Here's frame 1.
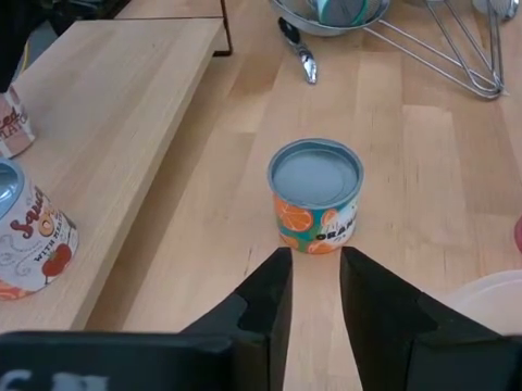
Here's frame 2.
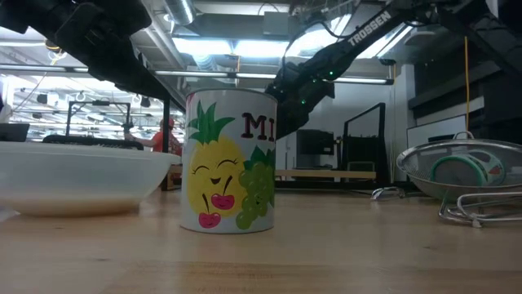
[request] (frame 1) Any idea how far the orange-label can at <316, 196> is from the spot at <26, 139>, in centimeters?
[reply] 24.4 centimeters
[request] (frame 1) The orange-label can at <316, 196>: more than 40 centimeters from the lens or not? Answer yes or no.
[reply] No
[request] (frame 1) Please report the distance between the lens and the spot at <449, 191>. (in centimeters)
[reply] 28.3 centimeters
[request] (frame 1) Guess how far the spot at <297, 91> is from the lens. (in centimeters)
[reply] 39.2 centimeters
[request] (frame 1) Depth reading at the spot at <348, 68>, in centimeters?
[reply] 41.1 centimeters
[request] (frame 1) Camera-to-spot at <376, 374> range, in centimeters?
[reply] 7.3 centimeters
